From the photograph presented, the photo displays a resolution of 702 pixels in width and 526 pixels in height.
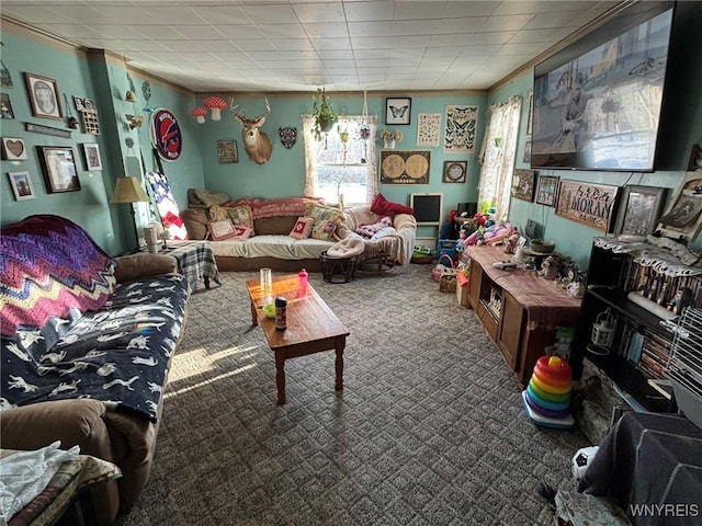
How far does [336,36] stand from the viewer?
2605 mm

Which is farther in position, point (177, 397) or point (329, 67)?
point (329, 67)

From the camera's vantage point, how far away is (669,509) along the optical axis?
0.98 metres

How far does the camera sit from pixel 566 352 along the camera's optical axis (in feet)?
6.84

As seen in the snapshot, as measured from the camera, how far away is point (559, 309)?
2025 millimetres

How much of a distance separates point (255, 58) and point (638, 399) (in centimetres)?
374

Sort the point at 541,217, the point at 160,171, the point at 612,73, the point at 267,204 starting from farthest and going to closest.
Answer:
the point at 267,204 → the point at 160,171 → the point at 541,217 → the point at 612,73

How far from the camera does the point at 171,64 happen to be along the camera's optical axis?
3430mm

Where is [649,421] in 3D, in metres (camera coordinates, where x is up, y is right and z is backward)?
(-0.54, 1.03, -1.16)

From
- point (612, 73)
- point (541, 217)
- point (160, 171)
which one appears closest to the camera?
point (612, 73)

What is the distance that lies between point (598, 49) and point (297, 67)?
2.62 m

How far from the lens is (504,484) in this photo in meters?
1.58

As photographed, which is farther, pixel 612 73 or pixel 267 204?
pixel 267 204

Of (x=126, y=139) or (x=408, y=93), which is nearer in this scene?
(x=126, y=139)

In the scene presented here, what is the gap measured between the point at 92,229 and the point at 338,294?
2.44 m

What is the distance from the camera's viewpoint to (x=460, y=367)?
2484 millimetres

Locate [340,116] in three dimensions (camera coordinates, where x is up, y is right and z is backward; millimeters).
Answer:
(2120, -151, -4910)

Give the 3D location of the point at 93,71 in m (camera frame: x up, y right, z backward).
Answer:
(1.76, -2.37, -3.12)

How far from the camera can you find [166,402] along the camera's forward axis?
83.4 inches

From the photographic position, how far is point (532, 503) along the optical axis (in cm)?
149

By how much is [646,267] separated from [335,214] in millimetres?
3560

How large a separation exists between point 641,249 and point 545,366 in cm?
78

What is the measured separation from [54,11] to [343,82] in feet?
9.21
